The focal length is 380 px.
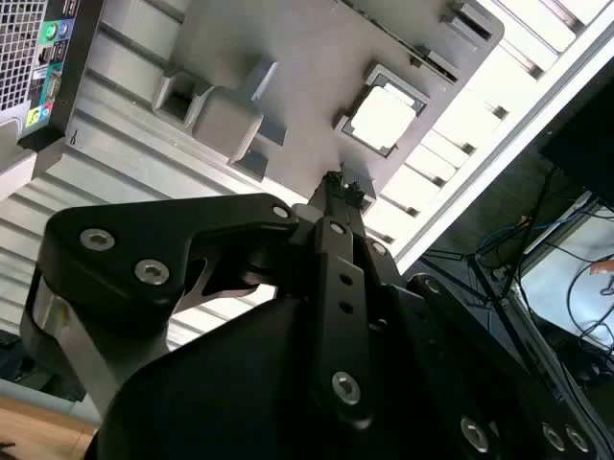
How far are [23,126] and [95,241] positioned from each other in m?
0.290

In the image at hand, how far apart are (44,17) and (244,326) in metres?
0.284

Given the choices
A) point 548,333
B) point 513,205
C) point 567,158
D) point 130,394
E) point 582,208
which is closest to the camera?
point 130,394

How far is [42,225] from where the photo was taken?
40.2 cm

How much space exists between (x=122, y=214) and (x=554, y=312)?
1704mm

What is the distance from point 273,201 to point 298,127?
231 millimetres

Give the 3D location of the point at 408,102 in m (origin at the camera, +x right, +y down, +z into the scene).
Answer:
(0.084, -0.103, 0.310)

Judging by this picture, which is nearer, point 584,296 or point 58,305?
point 58,305

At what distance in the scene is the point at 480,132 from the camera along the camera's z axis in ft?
1.121

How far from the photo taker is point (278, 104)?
0.325 meters

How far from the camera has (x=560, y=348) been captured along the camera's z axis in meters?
1.650

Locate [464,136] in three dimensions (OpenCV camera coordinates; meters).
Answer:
(0.145, -0.083, 0.344)

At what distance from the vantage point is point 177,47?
0.303m

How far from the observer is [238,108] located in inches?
7.44

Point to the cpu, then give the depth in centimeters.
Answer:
(384, 120), 31.5 centimeters

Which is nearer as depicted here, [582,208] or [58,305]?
[58,305]

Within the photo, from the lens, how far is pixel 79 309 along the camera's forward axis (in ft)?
0.240

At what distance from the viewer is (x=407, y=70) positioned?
0.307 m
